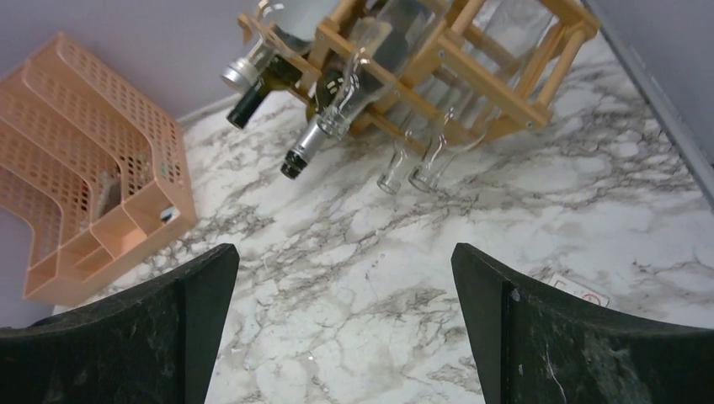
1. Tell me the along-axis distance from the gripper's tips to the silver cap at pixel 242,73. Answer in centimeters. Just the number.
30.2
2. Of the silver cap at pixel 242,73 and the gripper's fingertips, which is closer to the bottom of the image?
the gripper's fingertips
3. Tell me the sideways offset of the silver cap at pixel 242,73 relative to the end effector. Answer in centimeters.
left 12.8
